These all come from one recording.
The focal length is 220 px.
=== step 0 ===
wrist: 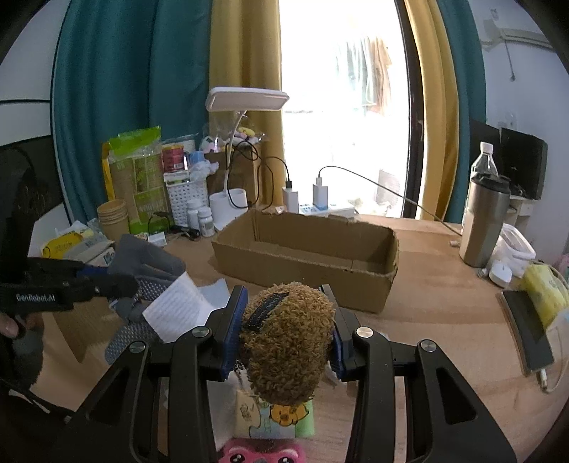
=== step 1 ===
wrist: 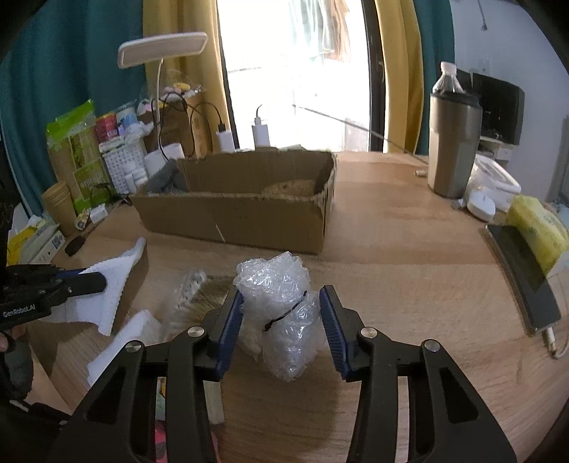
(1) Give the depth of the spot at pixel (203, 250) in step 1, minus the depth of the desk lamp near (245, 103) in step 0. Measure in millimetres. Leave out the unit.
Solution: -77
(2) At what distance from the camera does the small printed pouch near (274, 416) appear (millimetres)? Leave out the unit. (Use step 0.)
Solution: 130
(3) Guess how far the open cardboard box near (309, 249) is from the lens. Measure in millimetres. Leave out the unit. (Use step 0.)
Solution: 388
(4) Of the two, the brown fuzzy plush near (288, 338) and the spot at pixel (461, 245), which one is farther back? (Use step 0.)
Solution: spot at pixel (461, 245)
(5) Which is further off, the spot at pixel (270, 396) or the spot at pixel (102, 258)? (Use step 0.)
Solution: spot at pixel (102, 258)
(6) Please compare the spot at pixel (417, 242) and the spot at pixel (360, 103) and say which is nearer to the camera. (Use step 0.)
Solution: spot at pixel (417, 242)
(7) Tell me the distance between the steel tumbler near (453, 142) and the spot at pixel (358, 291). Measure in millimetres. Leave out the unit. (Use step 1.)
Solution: 252
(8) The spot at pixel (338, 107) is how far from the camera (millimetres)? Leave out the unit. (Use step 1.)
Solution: 1513
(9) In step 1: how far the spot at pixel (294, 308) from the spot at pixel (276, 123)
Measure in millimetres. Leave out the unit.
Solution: 2071
